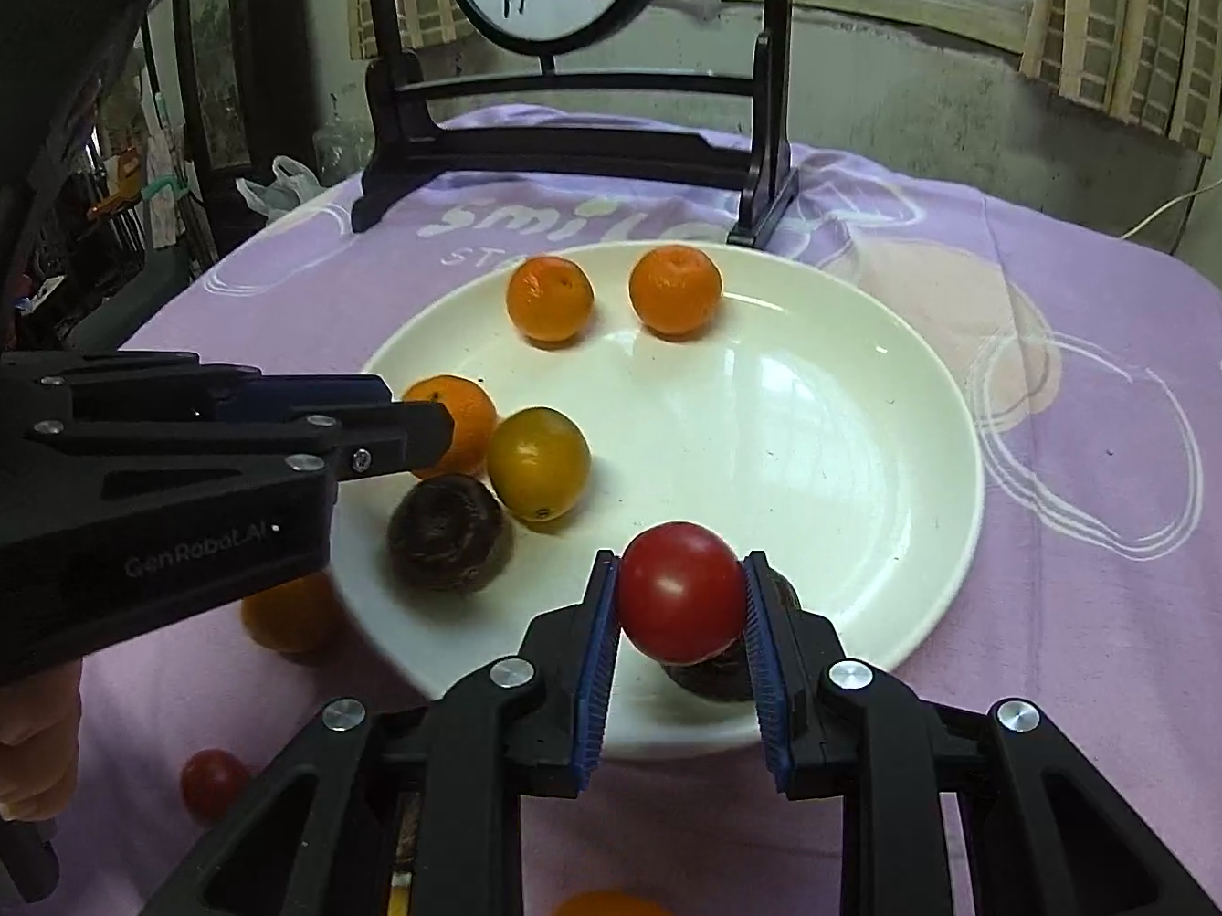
(1) If this photo were turned upside down, would the dark brown wrinkled round fruit at x=448, y=535 show up to the right or left of the red tomato at x=681, y=584?
Solution: right
(2) When rendering a z-buffer whose values increase with distance from the camera, which has the larger value, the red tomato at x=681, y=584 or the dark brown wrinkled round fruit at x=448, y=535?
Solution: the dark brown wrinkled round fruit
(3) Which direction should the red tomato at x=681, y=584 be pushed, toward the camera or away from the camera, so it ends up the same distance from the lens as the dark brown wrinkled round fruit at x=448, y=535?
Solution: away from the camera
(4) If this photo were turned upside down, would the red tomato at x=681, y=584 show up to the left or right of the dark brown wrinkled round fruit at x=448, y=535?
Solution: left
